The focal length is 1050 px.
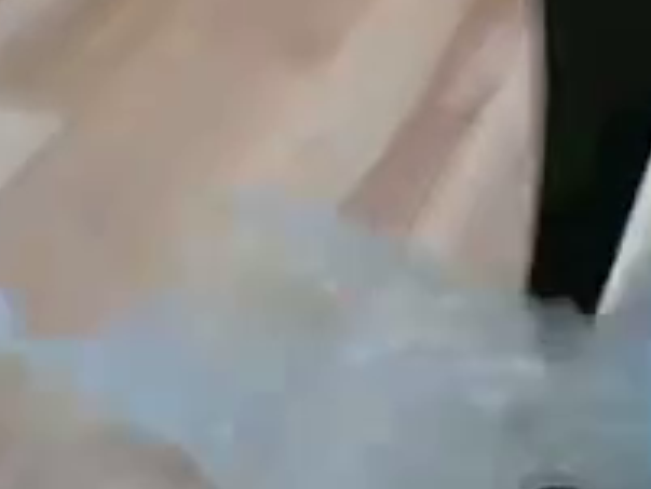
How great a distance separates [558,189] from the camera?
14.1cm

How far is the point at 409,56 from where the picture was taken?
0.33 meters

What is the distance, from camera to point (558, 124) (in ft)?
0.45

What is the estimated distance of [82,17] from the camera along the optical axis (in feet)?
1.11

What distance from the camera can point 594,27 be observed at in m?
0.13

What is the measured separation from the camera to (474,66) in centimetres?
33.4

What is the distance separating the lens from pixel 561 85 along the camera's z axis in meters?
0.13
